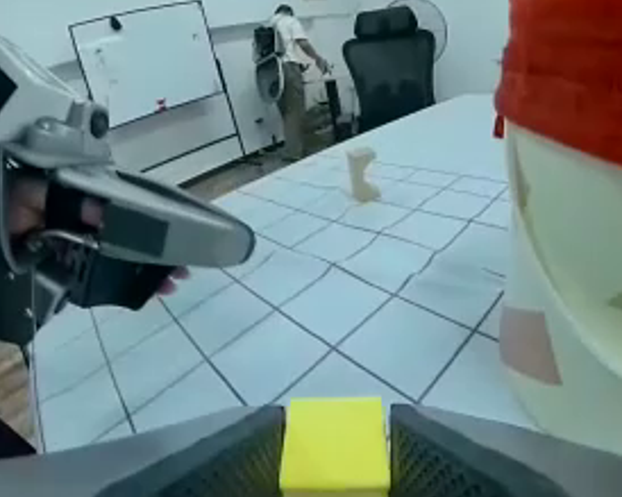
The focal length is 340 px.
Question: depth of point (116, 157)
Answer: 283.7 centimeters from the camera.

Question: How far away does the yellow block @ (337, 459) sit from the point where this was shot?
Answer: I'd say 10.0 centimeters.

Question: I want to know how far point (430, 80) is from the yellow block @ (337, 459).
Answer: Around 205.8 centimeters, point to point.

Question: Work out whether point (430, 80) or point (505, 400) is the more distant one.
Answer: Point (430, 80) sits farther back.

Question: What is the Euclidean distance between point (505, 400) and point (116, 157)?
Answer: Around 337.3 centimeters, point to point.

Question: Next, the distance between point (239, 48) and point (141, 130).
Answer: Just about 134.8 centimeters.

Question: Is point (139, 237) located more distant from the camera compared to point (475, 307)? Return a boolean.
Answer: false

